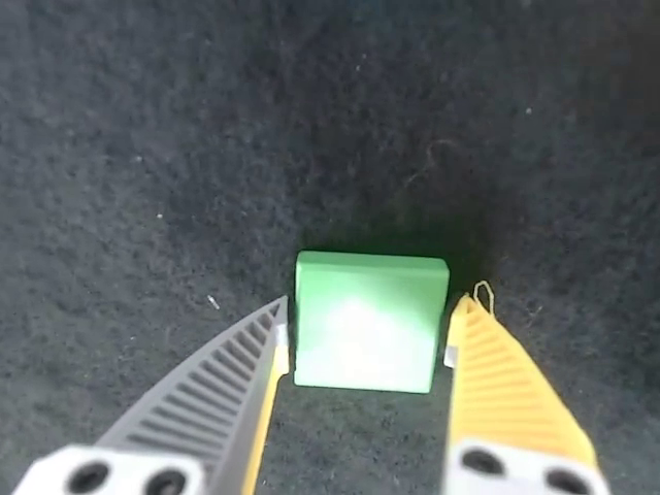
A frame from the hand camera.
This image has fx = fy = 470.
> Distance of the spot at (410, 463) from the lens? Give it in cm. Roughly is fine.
The depth is 14 cm.
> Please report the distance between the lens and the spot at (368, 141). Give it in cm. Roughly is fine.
About 10 cm from the camera.
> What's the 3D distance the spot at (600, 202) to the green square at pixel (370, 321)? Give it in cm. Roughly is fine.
That's roughly 6 cm.
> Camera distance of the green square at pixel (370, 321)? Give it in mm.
Depth: 113 mm.
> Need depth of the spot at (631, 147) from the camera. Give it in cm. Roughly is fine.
That's 10 cm.
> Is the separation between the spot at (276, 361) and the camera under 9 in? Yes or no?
Yes.
